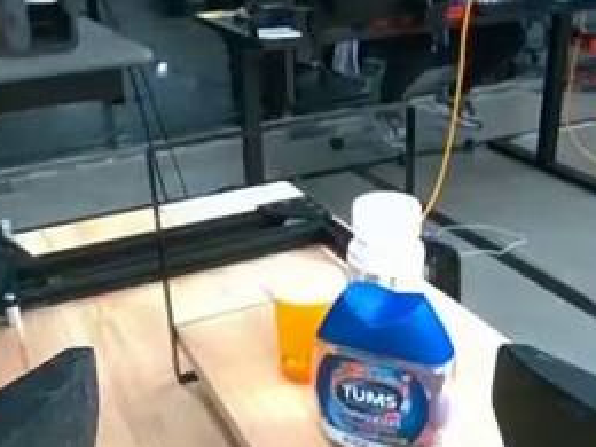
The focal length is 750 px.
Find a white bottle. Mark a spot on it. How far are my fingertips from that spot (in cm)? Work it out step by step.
Where the fingertips would meet: pixel (309, 375), depth: about 10.9 cm
White bottle: pixel (388, 248), depth: about 47.1 cm
Forward = object depth - fingertip depth = 47.1 - 10.9 = 36.2 cm
Right of the fingertips: about 8.5 cm
Down from the fingertips: about -1.9 cm
Total distance = sqrt(forward^2 + right^2 + down^2) = sqrt(36.2^2 + 8.5^2 + (-1.9)^2) = 37.2 cm
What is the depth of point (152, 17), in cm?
351.4
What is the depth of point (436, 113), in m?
3.635
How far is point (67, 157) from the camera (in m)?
3.595
